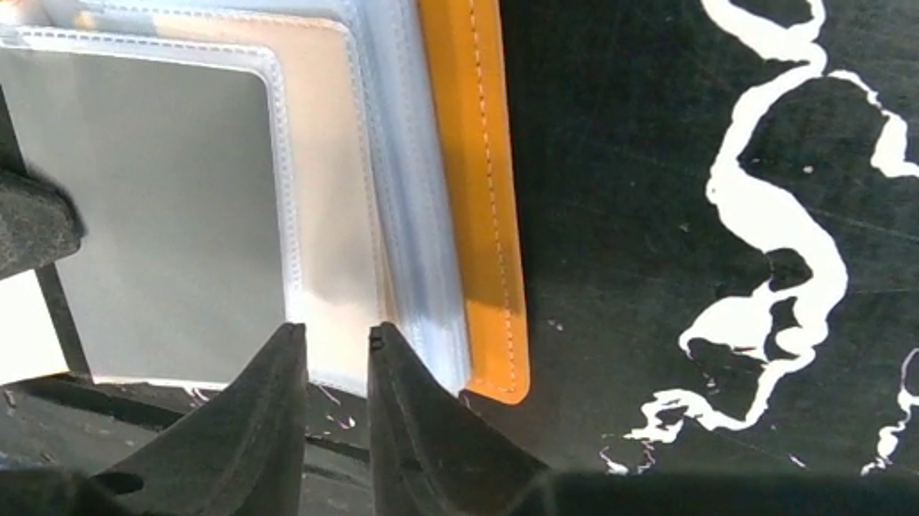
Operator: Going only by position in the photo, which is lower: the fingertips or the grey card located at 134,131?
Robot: The fingertips.
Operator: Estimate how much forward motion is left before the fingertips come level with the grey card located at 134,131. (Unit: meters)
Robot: Around 0.024 meters.
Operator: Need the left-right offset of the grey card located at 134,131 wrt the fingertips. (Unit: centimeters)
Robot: Left: 3.6 centimeters.
